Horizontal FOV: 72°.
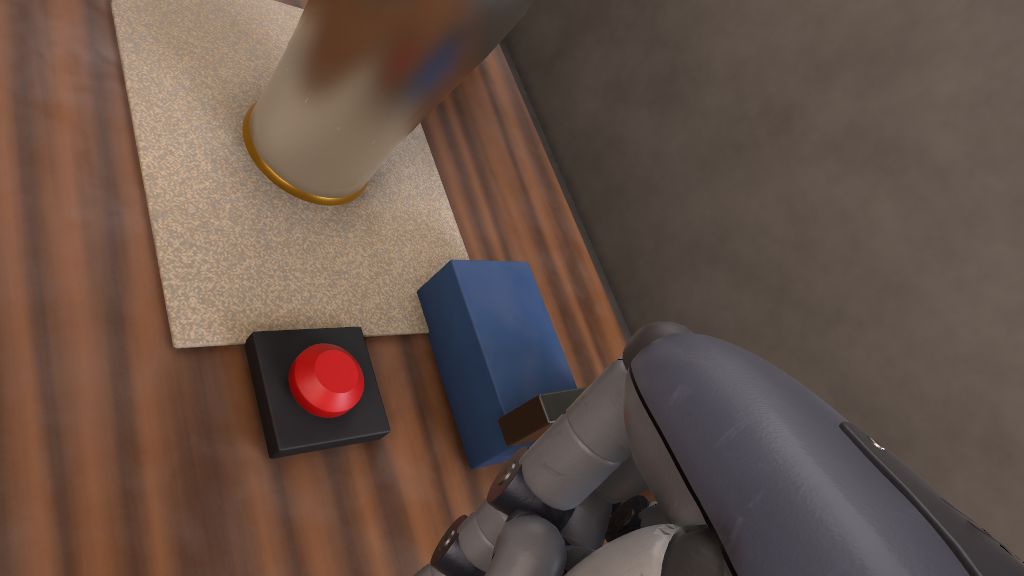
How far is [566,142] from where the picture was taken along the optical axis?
238.1cm

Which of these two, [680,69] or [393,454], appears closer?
[393,454]

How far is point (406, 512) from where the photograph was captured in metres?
0.507

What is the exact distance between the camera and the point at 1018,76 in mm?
1466

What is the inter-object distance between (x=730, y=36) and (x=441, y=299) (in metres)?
1.663

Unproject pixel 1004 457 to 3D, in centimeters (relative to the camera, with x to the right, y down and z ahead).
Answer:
(103.9, 35.8, 148.7)

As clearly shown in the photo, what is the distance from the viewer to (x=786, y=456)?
0.311 feet

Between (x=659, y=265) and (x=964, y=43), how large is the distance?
919 mm

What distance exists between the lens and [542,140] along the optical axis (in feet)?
7.970

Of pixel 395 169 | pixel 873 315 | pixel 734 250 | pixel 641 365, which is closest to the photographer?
pixel 641 365

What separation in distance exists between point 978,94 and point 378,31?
154.4 centimetres

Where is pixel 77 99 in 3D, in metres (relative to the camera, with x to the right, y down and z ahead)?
(-0.312, -0.135, 0.506)

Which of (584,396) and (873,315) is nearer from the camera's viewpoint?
(584,396)

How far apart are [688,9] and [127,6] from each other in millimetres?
1778

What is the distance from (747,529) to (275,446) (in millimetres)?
418

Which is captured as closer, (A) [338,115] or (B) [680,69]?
(A) [338,115]

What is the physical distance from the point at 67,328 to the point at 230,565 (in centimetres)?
17.4

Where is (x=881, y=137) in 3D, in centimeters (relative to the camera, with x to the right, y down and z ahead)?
(87.0, -35.5, 166.0)

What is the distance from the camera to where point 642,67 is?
2154 millimetres

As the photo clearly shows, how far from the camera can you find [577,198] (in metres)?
2.347

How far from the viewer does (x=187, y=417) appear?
0.445 meters

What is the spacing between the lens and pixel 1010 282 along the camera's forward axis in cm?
147.8

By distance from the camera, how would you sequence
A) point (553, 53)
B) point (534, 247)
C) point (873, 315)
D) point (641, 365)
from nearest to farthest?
1. point (641, 365)
2. point (534, 247)
3. point (873, 315)
4. point (553, 53)
